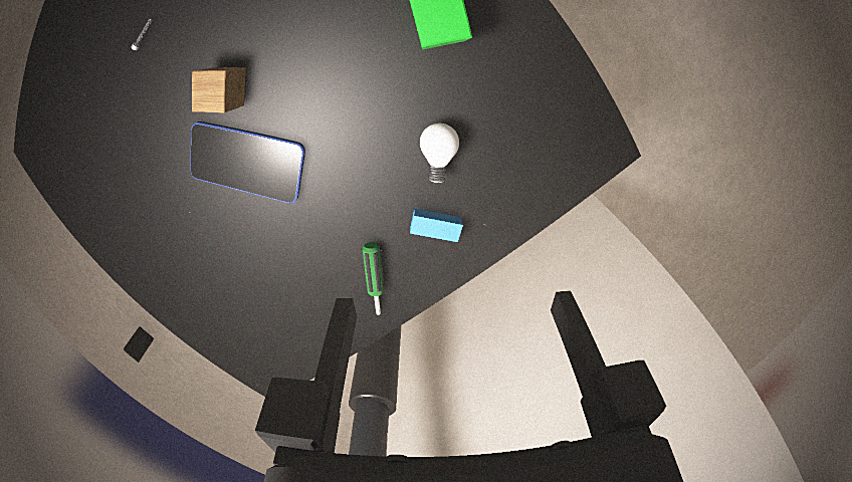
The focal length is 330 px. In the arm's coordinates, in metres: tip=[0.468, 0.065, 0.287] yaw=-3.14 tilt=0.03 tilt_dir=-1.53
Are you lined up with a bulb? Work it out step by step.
Bulb: at (439, 149)
Going straight down, the gripper lands at: (436, 150)
Error right in the picture: about 0.003 m
Error up in the picture: about 0.002 m
Picture right, in the arm's axes = (cos(yaw), sin(yaw)) = (cos(-3.14), sin(-3.14)) = (-1.000, -0.002)
Picture up, in the arm's axes = (-sin(yaw), cos(yaw)) = (0.002, -1.000)
Move = error right * picture right + error up * picture up = 0.003 * (-1.000, -0.002) + 0.002 * (0.002, -1.000) = (-0.003, -0.002) m
New position = tip + move = (0.468, 0.065) + (-0.003, -0.002) = (0.465, 0.063) m
Distance to move = sqrt((-0.003)^2 + (-0.002)^2) = 0.004 m
Lined up (within 0.02 m)? 0.004 < 0.02, so yes
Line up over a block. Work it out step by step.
Block: at (436, 225)
Going straight down, the gripper lands at: (436, 150)
Error right in the picture: about 0.000 m
Error up in the picture: about -0.088 m
Picture right, in the arm's axes = (cos(yaw), sin(yaw)) = (cos(-3.14), sin(-3.14)) = (-1.000, -0.002)
Picture up, in the arm's axes = (-sin(yaw), cos(yaw)) = (0.002, -1.000)
Move = error right * picture right + error up * picture up = 0.000 * (-1.000, -0.002) + (-0.088) * (0.002, -1.000) = (0.000, 0.088) m
New position = tip + move = (0.468, 0.065) + (0.000, 0.088) = (0.468, 0.153) m
Distance to move = sqrt(0.000^2 + 0.088^2) = 0.088 m
Lined up to begin with (within 0.02 m)? 0.088 >= 0.02, so no
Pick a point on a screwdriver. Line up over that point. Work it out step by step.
Screwdriver: at (373, 271)
Going straight down, the gripper lands at: (436, 150)
Error right in the picture: about -0.074 m
Error up in the picture: about -0.146 m
Picture right, in the arm's axes = (cos(yaw), sin(yaw)) = (cos(-3.14), sin(-3.14)) = (-1.000, -0.002)
Picture up, in the arm's axes = (-sin(yaw), cos(yaw)) = (0.002, -1.000)
Move = error right * picture right + error up * picture up = -0.074 * (-1.000, -0.002) + (-0.146) * (0.002, -1.000) = (0.074, 0.146) m
New position = tip + move = (0.468, 0.065) + (0.074, 0.146) = (0.542, 0.211) m
Distance to move = sqrt(0.074^2 + 0.146^2) = 0.164 m
Lined up to begin with (within 0.02 m)? 0.164 >= 0.02, so no
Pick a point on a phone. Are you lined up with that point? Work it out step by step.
Phone: at (247, 161)
Going straight down, the gripper lands at: (436, 150)
Error right in the picture: about -0.208 m
Error up in the picture: about -0.005 m
Picture right, in the arm's axes = (cos(yaw), sin(yaw)) = (cos(-3.14), sin(-3.14)) = (-1.000, -0.002)
Picture up, in the arm's axes = (-sin(yaw), cos(yaw)) = (0.002, -1.000)
Move = error right * picture right + error up * picture up = -0.208 * (-1.000, -0.002) + (-0.005) * (0.002, -1.000) = (0.208, 0.005) m
New position = tip + move = (0.468, 0.065) + (0.208, 0.005) = (0.676, 0.070) m
Distance to move = sqrt(0.208^2 + 0.005^2) = 0.208 m
Lined up (within 0.02 m)? 0.208 >= 0.02, so no
